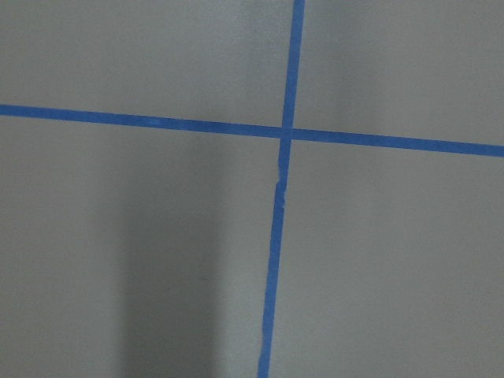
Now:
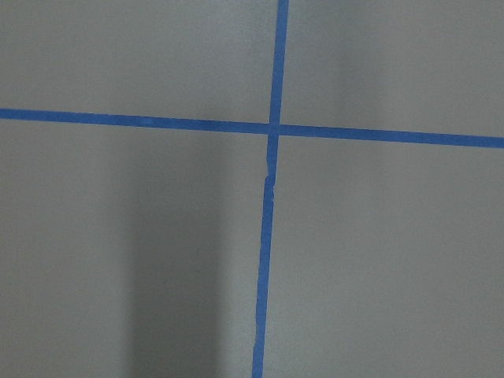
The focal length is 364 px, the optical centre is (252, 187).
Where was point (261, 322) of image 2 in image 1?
[267, 332]
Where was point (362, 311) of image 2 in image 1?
[372, 323]
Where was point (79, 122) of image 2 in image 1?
[83, 120]
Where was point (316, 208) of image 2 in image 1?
[328, 216]
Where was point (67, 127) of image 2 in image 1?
[70, 125]
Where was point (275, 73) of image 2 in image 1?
[289, 75]
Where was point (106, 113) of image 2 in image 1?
[112, 112]
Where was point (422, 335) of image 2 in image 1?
[433, 348]
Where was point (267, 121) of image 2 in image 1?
[280, 125]
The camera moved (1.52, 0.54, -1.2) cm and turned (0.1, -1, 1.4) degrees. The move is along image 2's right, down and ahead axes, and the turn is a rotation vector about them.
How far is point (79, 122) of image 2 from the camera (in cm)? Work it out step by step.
In image 1: (83, 120)
Lens distortion: small
Corrected for the turn = (83, 120) rotated by (-0.1, 1, -1.4) degrees = (89, 125)
Disparity in x = 89 - 79 = 10 px
Pixels from centre = 89 - 252 = -163 px
Depth = (focal length * move right - pixels from centre * move ahead) / disparity = (364 * 1.52 - (-163) * (-1.2)) / 10 = (553.28 - 195.6) / 10 = 357.68 / 10 = 35.8 cm
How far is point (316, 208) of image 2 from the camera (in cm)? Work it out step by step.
In image 1: (328, 216)
Lens distortion: small
Corrected for the turn = (328, 216) rotated by (-0.1, 1, -1.4) degrees = (335, 215)
Disparity in x = 335 - 316 = 19 px
Pixels from centre = 335 - 252 = 83 px
Depth = (focal length * move right - pixels from centre * move ahead) / disparity = (364 * 1.52 - 83 * (-1.2)) / 19 = (553.28 - (-99.6)) / 19 = 652.88 / 19 = 34.4 cm
